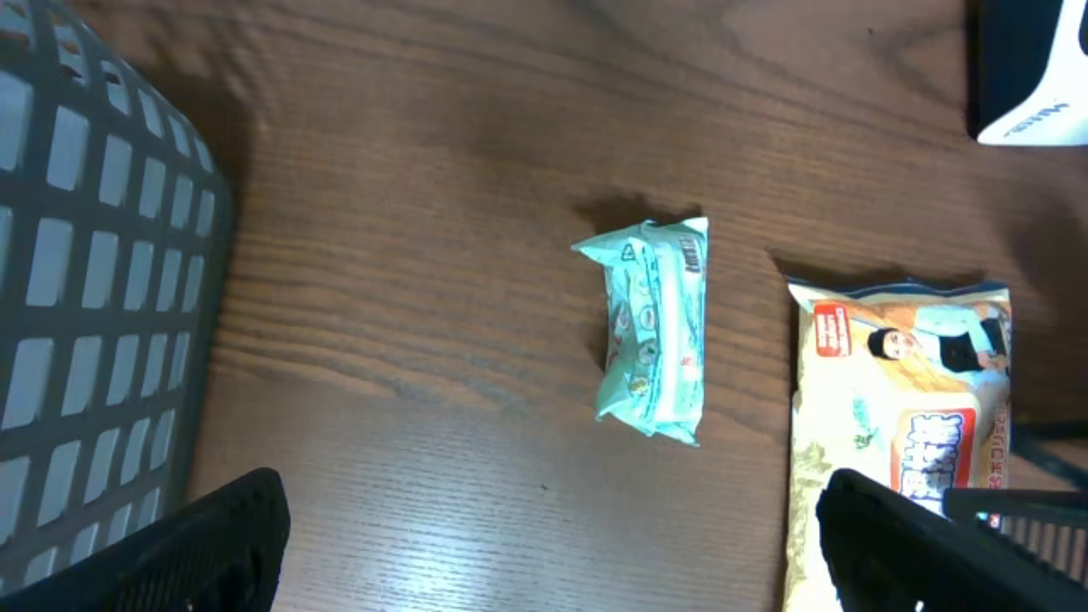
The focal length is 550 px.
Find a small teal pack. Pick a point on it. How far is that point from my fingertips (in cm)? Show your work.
Where the fingertips would meet: at (542, 502), depth: about 9.5 cm
Small teal pack: at (651, 255), depth: about 28.1 cm
Forward = object depth - fingertip depth = 28.1 - 9.5 = 18.6 cm
Right of the fingertips: about 5.3 cm
Down from the fingertips: about -6.0 cm
Distance = sqrt(forward^2 + right^2 + down^2) = sqrt(18.6^2 + 5.3^2 + (-6.0)^2) = 20.2 cm
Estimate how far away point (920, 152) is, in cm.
33.8
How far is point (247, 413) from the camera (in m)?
0.306
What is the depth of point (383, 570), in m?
0.305
